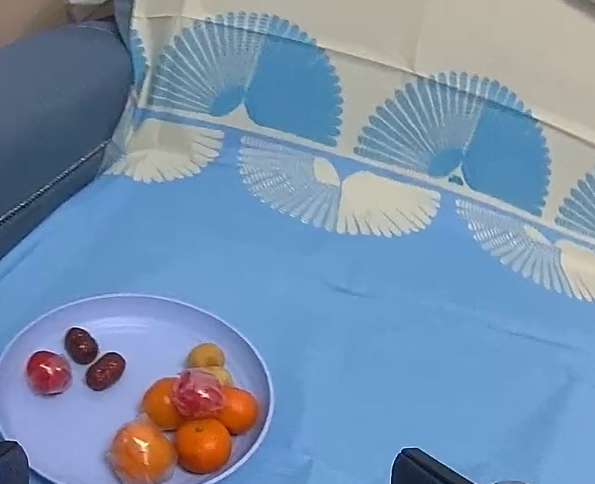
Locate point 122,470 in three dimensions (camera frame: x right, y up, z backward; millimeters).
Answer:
(-106, -140, -311)

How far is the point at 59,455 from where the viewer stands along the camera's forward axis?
1.071 ft

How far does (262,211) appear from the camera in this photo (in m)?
0.672

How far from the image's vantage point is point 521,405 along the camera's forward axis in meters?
0.454

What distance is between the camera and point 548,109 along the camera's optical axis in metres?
0.714

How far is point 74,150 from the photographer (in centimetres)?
63.0

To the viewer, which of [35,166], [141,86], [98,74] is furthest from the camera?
[141,86]

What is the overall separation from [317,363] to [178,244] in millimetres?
213

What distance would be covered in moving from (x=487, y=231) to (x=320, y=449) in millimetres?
444

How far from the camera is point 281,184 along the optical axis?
2.391 ft

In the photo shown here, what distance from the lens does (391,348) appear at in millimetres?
497

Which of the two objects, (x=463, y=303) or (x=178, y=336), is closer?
(x=178, y=336)

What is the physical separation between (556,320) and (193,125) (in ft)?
1.742

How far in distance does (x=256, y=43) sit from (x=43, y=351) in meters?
0.521

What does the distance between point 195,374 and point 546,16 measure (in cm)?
65.7

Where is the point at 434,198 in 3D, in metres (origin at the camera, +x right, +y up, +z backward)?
(0.188, 0.062, -0.752)

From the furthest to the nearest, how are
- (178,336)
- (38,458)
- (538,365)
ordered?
1. (538,365)
2. (178,336)
3. (38,458)

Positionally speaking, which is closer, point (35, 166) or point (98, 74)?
point (35, 166)

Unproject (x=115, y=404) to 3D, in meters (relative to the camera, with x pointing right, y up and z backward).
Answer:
(-0.130, -0.116, -0.375)

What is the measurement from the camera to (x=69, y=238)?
0.547m

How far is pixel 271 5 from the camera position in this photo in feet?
2.367

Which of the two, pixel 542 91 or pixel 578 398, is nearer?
pixel 578 398

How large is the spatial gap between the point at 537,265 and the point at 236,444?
18.99 inches
